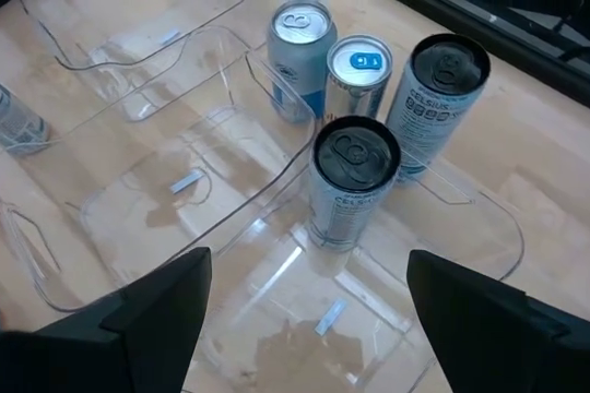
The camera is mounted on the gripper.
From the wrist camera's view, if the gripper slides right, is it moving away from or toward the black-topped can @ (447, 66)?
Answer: Toward
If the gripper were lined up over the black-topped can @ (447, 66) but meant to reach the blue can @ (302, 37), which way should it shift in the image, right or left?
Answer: Left
